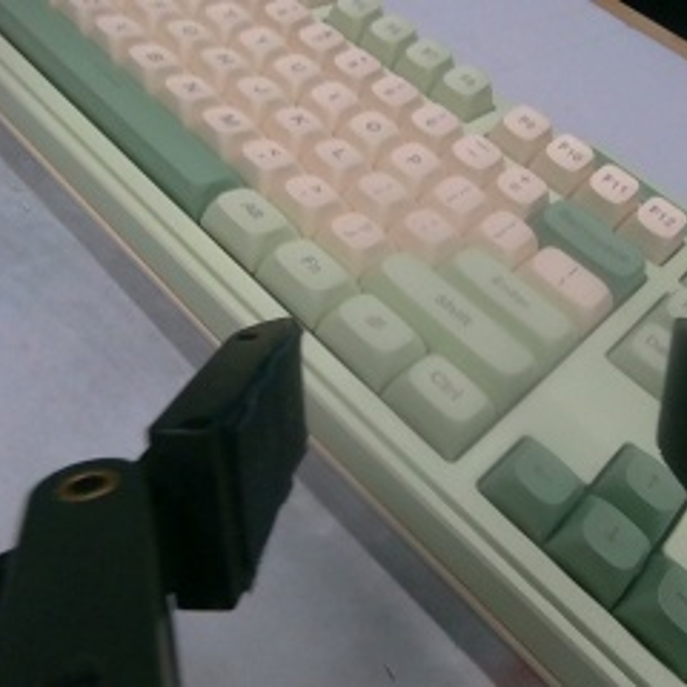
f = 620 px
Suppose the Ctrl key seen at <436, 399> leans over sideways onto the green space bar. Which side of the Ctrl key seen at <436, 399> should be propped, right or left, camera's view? left
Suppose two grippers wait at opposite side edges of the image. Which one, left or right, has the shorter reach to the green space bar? left
